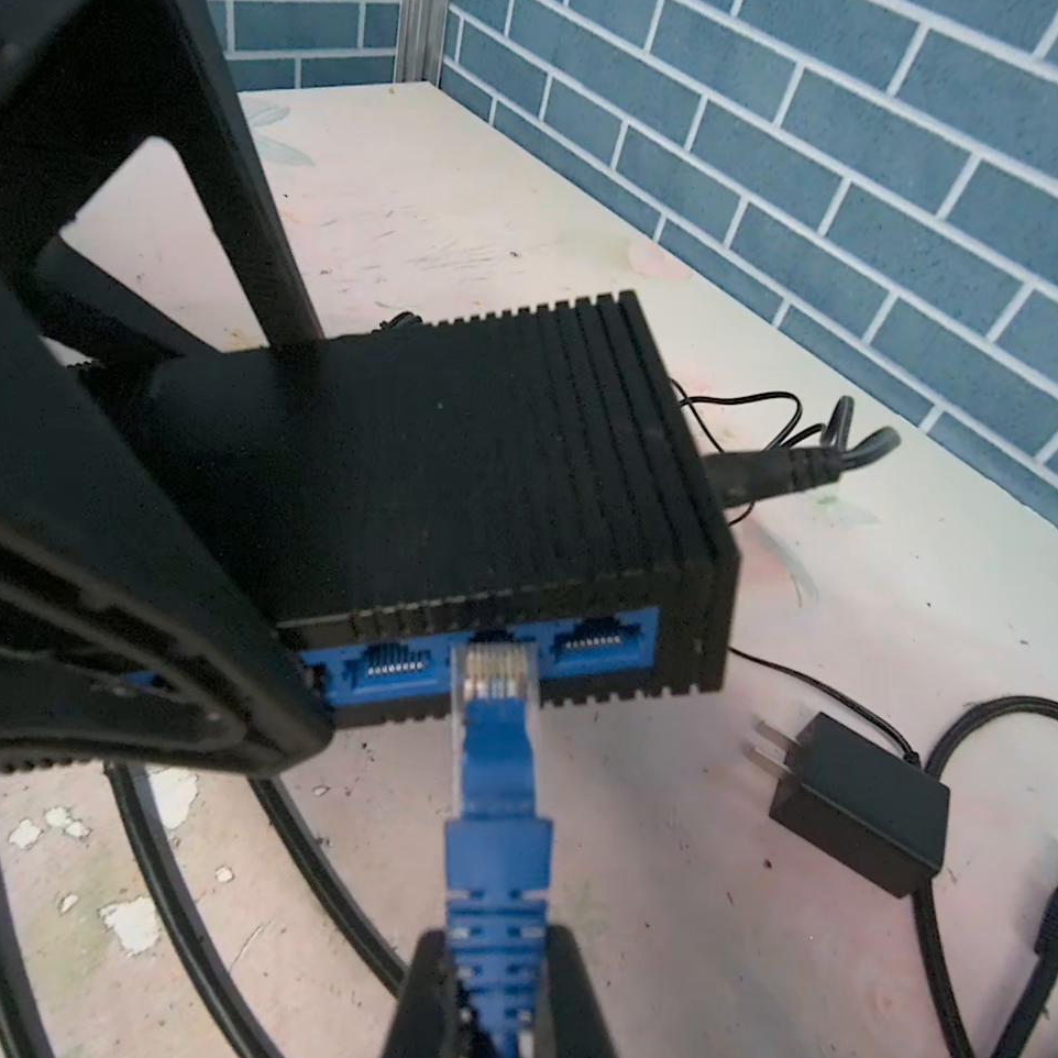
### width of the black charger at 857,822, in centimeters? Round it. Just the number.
4

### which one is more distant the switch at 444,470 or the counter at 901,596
counter

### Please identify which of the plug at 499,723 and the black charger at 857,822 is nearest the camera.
plug

